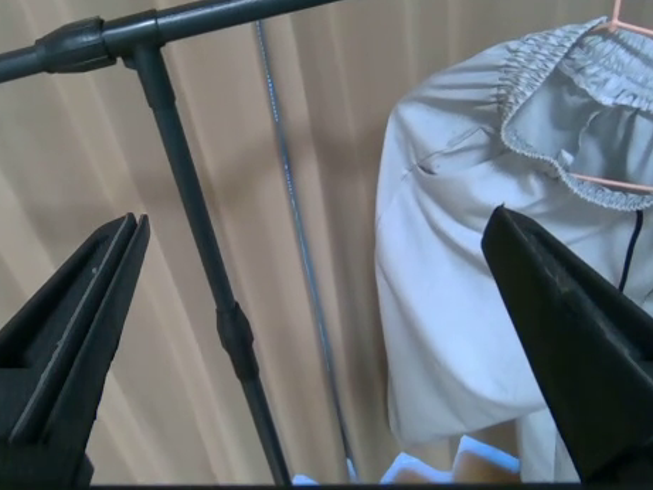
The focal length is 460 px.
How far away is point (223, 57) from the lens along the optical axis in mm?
511

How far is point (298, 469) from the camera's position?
101.7 centimetres

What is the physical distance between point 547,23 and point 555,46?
209 millimetres

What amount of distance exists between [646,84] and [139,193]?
54.3 cm

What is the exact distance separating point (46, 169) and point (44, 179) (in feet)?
0.050

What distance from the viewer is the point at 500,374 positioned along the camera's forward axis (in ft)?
2.018

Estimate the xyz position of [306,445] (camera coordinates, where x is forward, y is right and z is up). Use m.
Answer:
(0.969, -0.045, -0.422)

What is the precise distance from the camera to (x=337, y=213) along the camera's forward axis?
2.269 ft

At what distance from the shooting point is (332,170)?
0.641 meters

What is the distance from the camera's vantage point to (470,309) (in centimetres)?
62.8

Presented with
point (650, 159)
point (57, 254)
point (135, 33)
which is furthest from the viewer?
point (57, 254)

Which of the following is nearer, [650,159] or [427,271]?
[650,159]

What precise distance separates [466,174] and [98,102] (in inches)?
16.78

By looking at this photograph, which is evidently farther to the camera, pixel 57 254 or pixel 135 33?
pixel 57 254

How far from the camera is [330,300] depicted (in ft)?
2.566

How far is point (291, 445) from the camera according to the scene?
3.164 feet

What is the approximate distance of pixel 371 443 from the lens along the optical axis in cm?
106.5

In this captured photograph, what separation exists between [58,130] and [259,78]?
9.60 inches

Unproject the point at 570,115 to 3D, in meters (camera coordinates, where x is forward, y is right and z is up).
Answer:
(0.473, 0.235, 0.127)

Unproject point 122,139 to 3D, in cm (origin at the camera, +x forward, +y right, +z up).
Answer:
(53.9, -25.0, 12.9)

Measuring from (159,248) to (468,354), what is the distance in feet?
1.471

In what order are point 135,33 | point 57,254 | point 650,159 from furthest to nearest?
point 57,254
point 650,159
point 135,33
